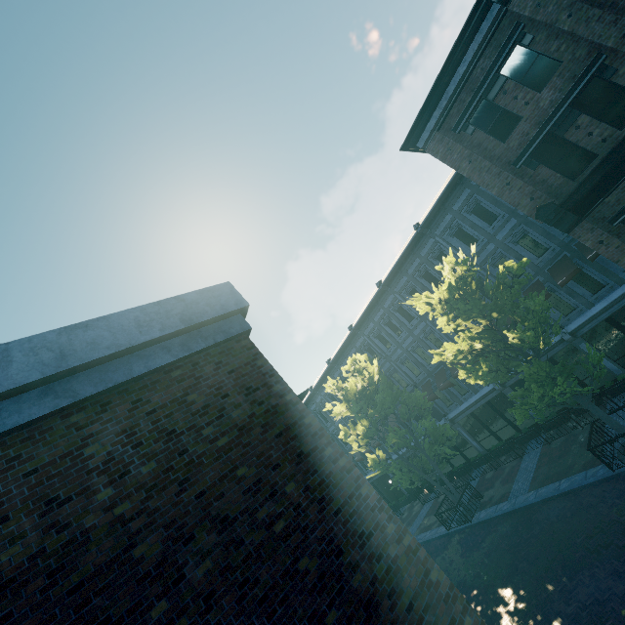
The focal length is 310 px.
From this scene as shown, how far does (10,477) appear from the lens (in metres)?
3.00

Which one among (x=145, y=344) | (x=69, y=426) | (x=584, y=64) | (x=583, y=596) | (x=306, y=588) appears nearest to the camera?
(x=306, y=588)

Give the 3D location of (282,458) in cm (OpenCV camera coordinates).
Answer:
(-38, 187, 401)

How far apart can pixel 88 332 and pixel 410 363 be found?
23.1 m

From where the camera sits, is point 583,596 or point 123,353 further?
point 583,596

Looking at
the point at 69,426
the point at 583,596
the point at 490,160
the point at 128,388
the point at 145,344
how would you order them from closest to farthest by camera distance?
1. the point at 69,426
2. the point at 128,388
3. the point at 145,344
4. the point at 583,596
5. the point at 490,160

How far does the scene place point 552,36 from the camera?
10984 millimetres

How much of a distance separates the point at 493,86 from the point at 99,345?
1608cm

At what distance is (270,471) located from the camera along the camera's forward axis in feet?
12.6

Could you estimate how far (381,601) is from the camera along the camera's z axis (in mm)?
3340

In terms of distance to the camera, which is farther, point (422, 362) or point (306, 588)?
point (422, 362)

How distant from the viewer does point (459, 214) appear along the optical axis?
1844 centimetres

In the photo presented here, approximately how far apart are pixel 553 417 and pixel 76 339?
67.8 ft

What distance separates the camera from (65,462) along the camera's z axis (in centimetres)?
322

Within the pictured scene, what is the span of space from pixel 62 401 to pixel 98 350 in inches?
26.4

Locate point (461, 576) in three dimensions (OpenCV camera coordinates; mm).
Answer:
(6664, 11821, 13984)

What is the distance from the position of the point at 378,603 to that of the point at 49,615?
3002 millimetres

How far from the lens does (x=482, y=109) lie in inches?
514

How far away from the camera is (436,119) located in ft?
46.0

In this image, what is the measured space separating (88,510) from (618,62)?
17289mm

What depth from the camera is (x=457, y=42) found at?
486 inches

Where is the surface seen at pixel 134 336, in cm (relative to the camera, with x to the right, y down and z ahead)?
(-238, 32, 418)

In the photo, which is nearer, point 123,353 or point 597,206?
point 123,353
